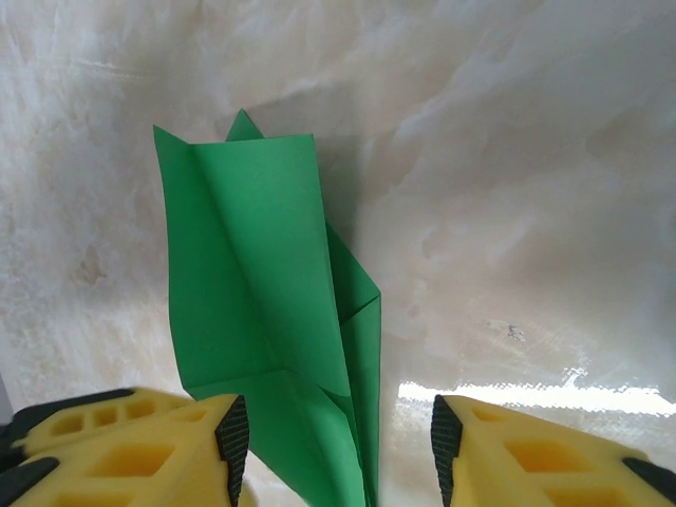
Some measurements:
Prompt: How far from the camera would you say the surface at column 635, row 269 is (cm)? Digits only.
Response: 10.1

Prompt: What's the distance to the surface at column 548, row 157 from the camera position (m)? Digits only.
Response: 0.107

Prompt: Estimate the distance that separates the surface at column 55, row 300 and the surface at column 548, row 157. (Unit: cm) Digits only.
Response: 44.1

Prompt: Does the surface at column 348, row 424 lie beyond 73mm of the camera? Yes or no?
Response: Yes

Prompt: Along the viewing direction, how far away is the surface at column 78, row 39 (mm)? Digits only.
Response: 249

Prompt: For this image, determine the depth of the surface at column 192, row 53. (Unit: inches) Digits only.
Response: 7.3

